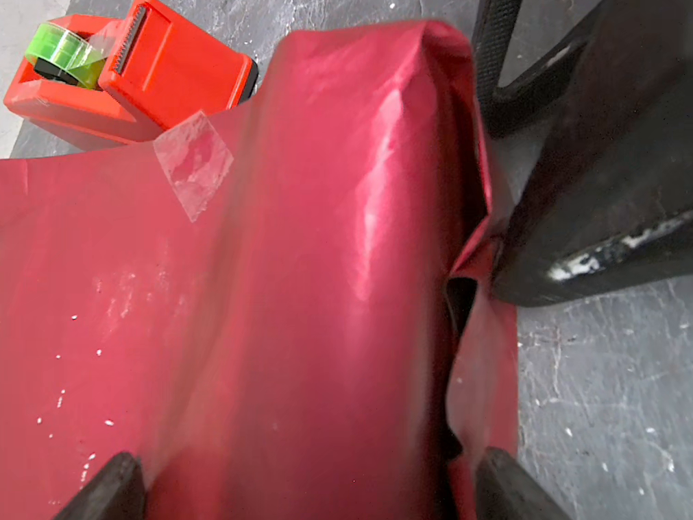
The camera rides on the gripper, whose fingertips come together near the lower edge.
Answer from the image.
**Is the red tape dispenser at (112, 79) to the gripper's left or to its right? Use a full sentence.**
Compared with the jaws, the red tape dispenser at (112, 79) is off to the left.

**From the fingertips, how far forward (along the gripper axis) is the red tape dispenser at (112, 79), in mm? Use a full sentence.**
Along the gripper's pointing direction, the red tape dispenser at (112, 79) lies ahead of the fingertips by 144 millimetres.

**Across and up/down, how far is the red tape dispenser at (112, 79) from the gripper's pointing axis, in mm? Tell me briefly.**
It's 84 millimetres to the left and 51 millimetres up.

